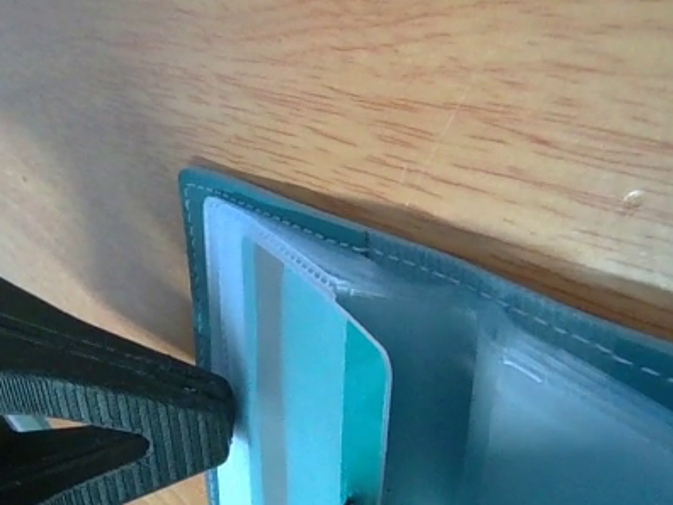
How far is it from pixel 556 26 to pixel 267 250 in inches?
2.33

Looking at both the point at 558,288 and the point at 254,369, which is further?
the point at 254,369

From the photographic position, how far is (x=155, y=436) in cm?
12.8

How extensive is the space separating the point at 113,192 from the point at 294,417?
9.6cm

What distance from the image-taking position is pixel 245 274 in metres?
0.124

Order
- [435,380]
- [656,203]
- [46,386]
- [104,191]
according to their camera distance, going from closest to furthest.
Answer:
[656,203] < [435,380] < [46,386] < [104,191]

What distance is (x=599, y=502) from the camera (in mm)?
77

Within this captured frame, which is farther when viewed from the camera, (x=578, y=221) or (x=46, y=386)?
(x=46, y=386)

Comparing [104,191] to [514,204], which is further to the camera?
[104,191]

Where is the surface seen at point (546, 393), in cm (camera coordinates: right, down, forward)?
(2.6, 1.8, 8.1)

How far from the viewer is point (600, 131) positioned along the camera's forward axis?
7.2 cm

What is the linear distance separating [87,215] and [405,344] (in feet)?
0.466

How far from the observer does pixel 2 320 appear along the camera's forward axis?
0.423ft

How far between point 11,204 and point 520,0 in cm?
23.8

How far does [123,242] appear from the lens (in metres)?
0.185

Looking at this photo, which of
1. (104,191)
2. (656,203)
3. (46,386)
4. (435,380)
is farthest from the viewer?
(104,191)

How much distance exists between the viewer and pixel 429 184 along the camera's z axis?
94mm

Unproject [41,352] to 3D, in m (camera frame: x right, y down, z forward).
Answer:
(-0.055, 0.019, 0.124)

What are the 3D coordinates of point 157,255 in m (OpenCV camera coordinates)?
(-0.045, 0.001, 0.170)

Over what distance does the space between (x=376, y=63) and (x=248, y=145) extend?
0.038 metres

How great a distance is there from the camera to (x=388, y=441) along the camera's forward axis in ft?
0.294

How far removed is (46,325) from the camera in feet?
0.431
